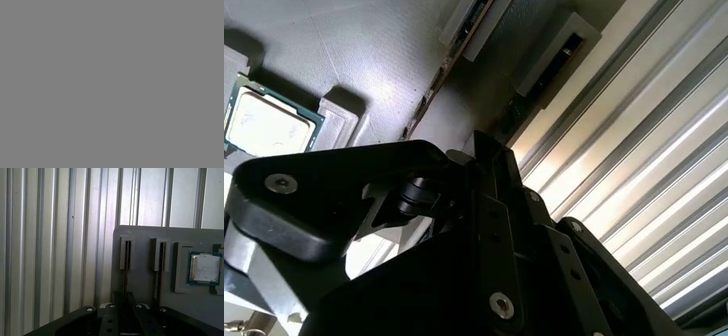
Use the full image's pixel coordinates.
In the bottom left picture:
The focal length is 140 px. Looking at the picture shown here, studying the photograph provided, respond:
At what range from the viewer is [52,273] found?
0.17 meters

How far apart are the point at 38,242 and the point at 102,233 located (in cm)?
8.1

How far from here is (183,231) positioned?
160 millimetres

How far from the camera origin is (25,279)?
0.18m

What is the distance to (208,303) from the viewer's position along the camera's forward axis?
16.4 cm

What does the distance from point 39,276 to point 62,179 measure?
0.12m

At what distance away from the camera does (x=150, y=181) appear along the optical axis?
6.50 inches

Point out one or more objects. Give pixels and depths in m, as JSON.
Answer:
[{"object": "bare desk", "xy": [52, 238], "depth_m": 0.172}, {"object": "processor chip", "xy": [204, 268], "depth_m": 0.151}, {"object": "holder", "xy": [140, 238], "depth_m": 0.162}, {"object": "ram", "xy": [125, 273], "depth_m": 0.161}]

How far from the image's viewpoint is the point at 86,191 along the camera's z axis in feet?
0.55

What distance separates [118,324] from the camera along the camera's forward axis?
0.09 metres

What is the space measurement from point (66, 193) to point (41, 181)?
1.38 inches

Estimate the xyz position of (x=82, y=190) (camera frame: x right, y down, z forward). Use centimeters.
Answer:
(-3.6, -7.7, 16.9)

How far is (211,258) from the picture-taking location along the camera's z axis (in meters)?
0.15

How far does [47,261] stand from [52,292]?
39mm

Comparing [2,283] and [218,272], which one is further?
[2,283]

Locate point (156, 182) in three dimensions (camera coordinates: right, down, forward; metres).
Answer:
(0.053, -0.085, 0.165)
